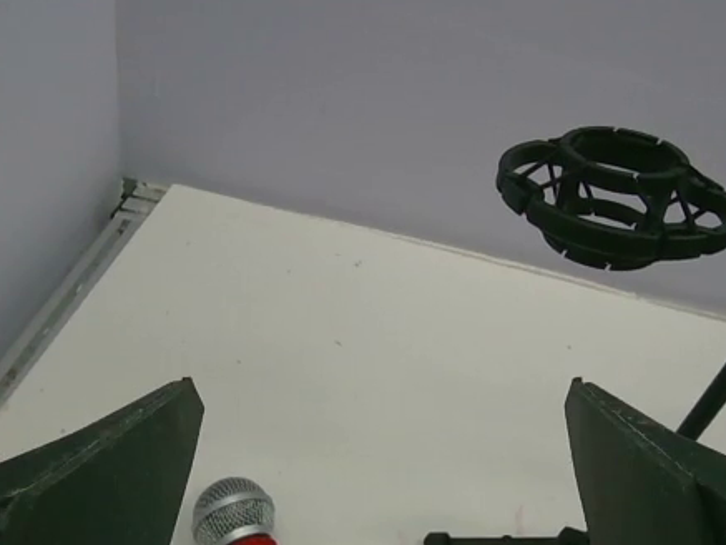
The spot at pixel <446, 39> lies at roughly 25 inches from the camera.
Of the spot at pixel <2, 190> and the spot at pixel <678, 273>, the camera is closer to the spot at pixel <2, 190>.
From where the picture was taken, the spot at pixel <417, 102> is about 27 inches away.
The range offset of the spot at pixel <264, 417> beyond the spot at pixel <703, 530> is 17 inches.
